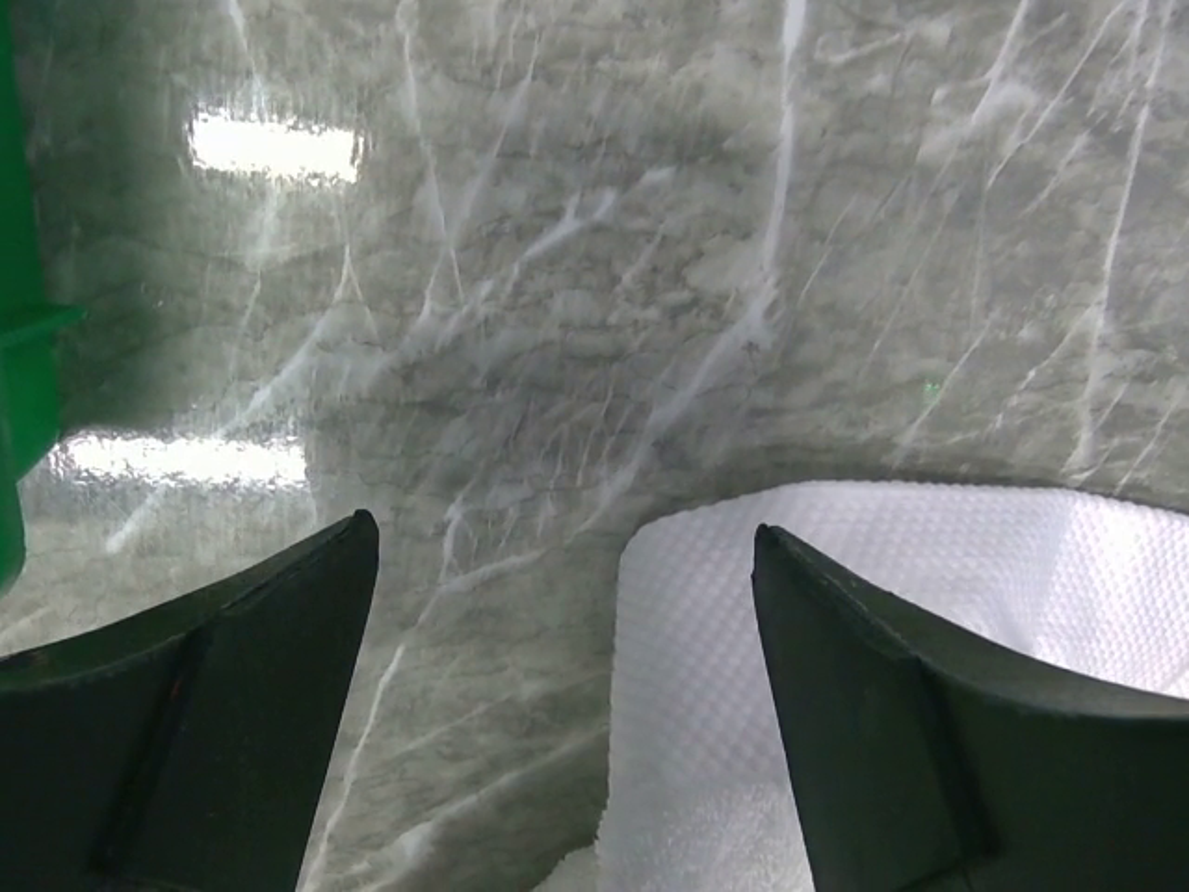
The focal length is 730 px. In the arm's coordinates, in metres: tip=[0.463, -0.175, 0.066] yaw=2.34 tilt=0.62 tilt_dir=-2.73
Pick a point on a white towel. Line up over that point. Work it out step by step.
White towel: pixel (1067, 577)
Spot straight below the gripper: (526, 461)
Error right in the image ≈ 0.173 m
Error up in the image ≈ -0.045 m
Image right, in the arm's axes = (cos(yaw), sin(yaw)) = (cos(2.34), sin(2.34)) = (-0.696, 0.718)
Image up, in the arm's axes = (-sin(yaw), cos(yaw)) = (-0.718, -0.696)
Move = error right × image right + error up × image up = 0.173 × (-0.696, 0.718) + (-0.045) × (-0.718, -0.696) = (-0.088, 0.156) m
Goal = tip + move = (0.463, -0.175) + (-0.088, 0.156) = (0.375, -0.019) m
Length of the move = √((-0.088)² + 0.156²) = 0.179 m
Lined up to begin with (within 0.02 m)? 0.179 ≥ 0.02, so no
